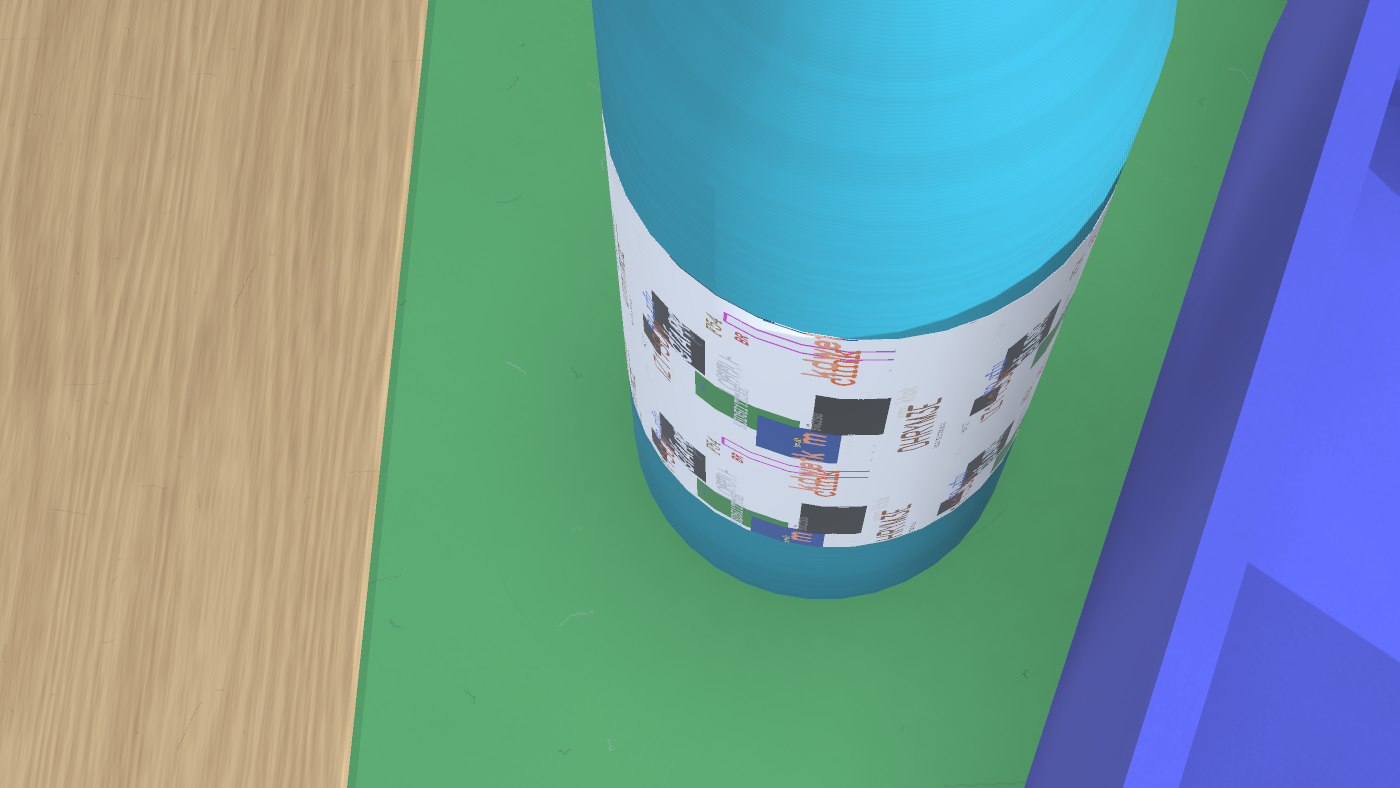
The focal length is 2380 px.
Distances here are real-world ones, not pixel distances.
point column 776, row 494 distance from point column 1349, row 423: 5.5 inches
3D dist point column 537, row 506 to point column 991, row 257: 7.4 inches
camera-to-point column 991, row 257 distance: 12.1 inches
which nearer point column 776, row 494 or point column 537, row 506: Point column 776, row 494
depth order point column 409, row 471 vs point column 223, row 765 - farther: Point column 223, row 765
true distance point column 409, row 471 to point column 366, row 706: 1.9 inches
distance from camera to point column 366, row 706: 18.3 inches
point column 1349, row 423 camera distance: 18.9 inches
